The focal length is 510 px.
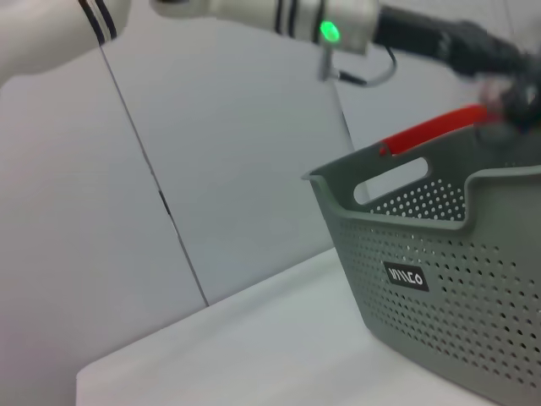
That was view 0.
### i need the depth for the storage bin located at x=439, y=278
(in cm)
Roughly 39.8 cm

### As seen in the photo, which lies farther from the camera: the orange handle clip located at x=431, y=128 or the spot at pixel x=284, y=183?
The spot at pixel x=284, y=183

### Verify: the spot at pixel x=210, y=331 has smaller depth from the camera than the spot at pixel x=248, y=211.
Yes

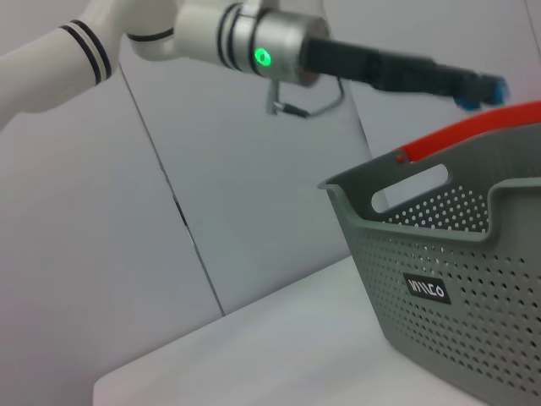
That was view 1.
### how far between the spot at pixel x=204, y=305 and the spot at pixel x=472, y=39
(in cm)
Roughly 58.5 cm

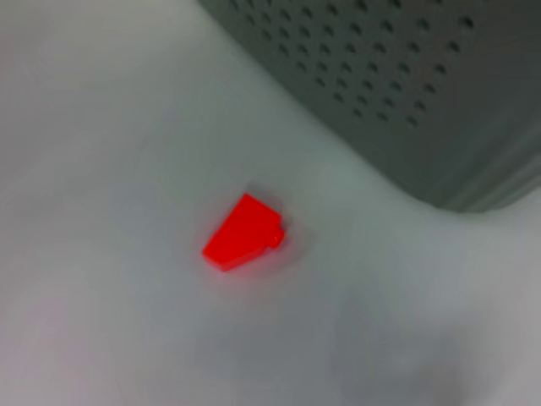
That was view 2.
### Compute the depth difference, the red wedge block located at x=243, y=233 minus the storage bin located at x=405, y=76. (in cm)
Roughly 6.1 cm

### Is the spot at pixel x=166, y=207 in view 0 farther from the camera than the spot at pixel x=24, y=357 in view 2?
Yes

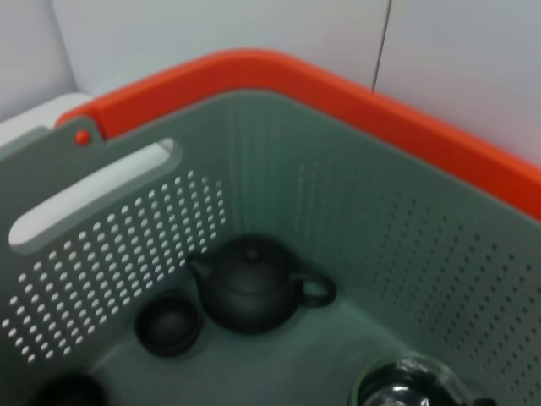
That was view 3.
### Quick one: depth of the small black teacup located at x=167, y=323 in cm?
Roughly 38.7 cm

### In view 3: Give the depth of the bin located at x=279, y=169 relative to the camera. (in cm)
Roughly 36.5 cm

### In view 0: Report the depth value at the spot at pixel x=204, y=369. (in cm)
Roughly 65.9 cm

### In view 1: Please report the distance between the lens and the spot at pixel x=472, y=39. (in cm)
Roughly 67.4 cm

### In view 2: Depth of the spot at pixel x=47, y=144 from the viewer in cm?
Roughly 24.4 cm

